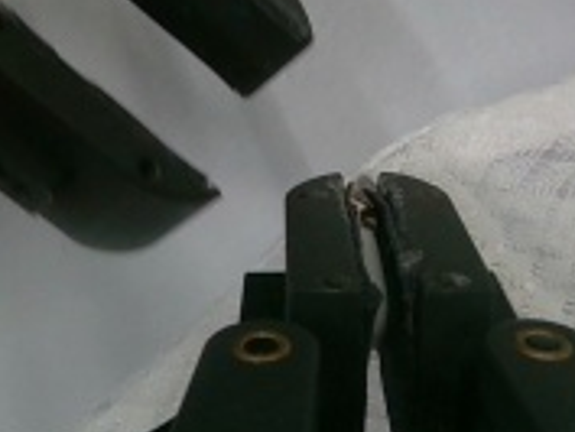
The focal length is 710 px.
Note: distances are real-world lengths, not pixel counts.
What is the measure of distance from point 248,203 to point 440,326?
9.7 cm

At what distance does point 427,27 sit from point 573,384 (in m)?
0.127

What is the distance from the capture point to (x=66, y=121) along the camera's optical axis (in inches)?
4.18

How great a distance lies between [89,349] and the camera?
16.2 centimetres

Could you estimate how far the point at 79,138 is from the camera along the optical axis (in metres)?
0.107

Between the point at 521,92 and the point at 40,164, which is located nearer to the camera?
the point at 40,164

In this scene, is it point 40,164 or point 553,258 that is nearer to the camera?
point 40,164

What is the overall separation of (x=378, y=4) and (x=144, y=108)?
0.219 feet

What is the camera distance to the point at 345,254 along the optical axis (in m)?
0.082

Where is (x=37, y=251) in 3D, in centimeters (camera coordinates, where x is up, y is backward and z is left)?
(-0.9, -17.7, 6.1)

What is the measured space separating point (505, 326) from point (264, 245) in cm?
9.1

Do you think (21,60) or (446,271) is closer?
(446,271)

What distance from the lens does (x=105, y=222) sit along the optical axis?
0.381ft

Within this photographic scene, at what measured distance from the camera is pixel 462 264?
3.08 inches

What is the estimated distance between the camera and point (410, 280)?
0.254ft

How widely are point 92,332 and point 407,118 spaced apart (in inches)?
3.46

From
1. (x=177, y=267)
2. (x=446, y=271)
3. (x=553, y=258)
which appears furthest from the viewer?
(x=177, y=267)

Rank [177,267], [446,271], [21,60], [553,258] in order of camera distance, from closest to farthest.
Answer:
[446,271] → [21,60] → [553,258] → [177,267]

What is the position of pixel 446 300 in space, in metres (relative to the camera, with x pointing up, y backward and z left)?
(-0.009, -0.074, -0.017)

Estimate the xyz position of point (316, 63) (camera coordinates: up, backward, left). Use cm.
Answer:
(3.9, -17.8, -0.8)

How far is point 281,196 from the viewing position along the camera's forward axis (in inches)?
6.50

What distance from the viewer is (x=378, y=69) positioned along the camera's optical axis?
172 mm
